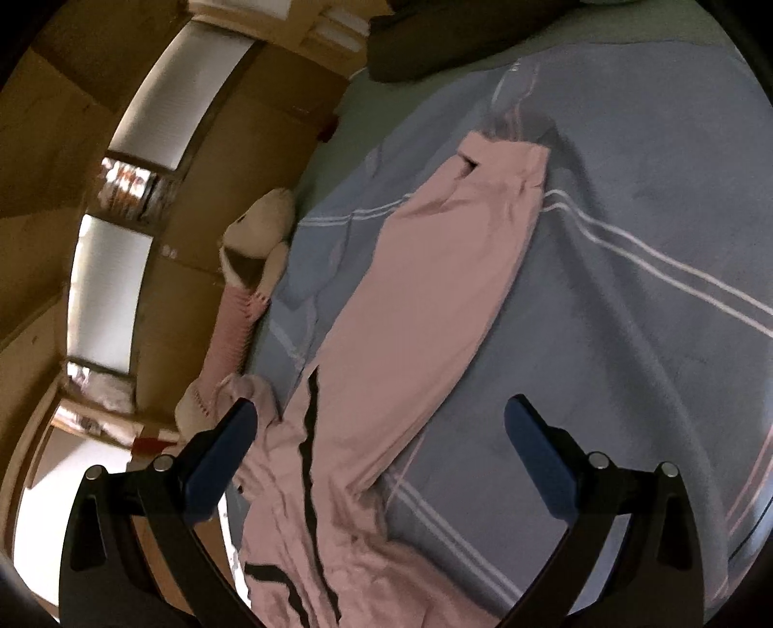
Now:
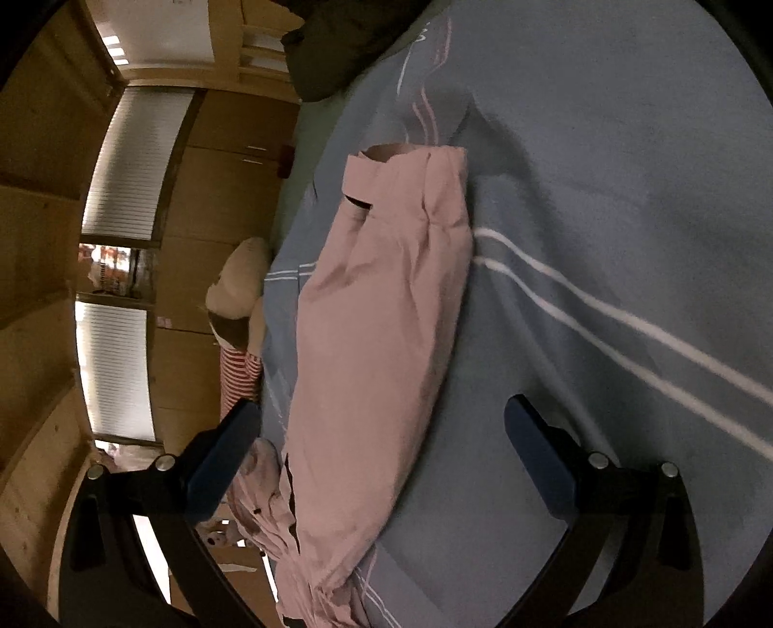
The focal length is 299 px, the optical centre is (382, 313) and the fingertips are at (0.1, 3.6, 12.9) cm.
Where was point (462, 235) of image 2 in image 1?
[539, 193]
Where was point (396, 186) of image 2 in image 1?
[502, 157]
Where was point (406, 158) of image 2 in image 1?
[513, 144]
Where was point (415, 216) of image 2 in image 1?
[516, 175]
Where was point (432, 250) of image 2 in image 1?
[524, 195]
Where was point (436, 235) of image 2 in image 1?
[527, 188]
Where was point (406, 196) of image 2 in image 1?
[510, 164]
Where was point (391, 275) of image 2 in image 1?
[485, 208]
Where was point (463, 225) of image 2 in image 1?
[540, 188]
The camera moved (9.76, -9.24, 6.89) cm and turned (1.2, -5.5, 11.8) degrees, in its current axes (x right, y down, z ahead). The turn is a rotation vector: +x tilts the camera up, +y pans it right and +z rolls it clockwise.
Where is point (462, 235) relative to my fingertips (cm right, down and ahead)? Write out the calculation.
Same point in image 1: (539, 193)
Lens distortion: too large to triangulate
Estimated depth ≈ 14.1 cm
Right of the camera ≈ 3.9 cm
Down from the camera ≈ -3.9 cm
Offset = (right, down, depth) − fingertips = (3.9, -3.9, 14.1) − (0.1, 3.6, 12.9) = (3.8, -7.5, 1.2) cm
Between the fingers? no
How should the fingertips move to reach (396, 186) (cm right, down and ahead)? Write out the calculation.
Same point in image 1: (502, 157)
Lens distortion: too large to triangulate
Estimated depth ≈ 16.3 cm
Right of the camera ≈ 0.8 cm
Down from the camera ≈ -7.4 cm
Offset = (right, down, depth) − fingertips = (0.8, -7.4, 16.3) − (0.1, 3.6, 12.9) = (0.7, -11.0, 3.4) cm
Between the fingers? no
